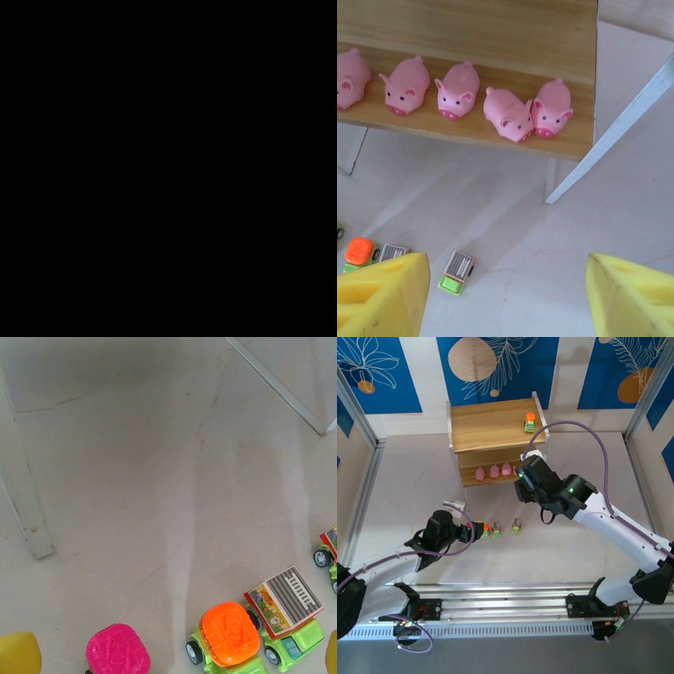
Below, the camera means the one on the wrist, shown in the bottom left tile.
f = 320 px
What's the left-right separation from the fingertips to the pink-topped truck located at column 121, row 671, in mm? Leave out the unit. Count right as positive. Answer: -26
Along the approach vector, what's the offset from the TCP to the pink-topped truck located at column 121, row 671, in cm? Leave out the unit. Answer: 2.8
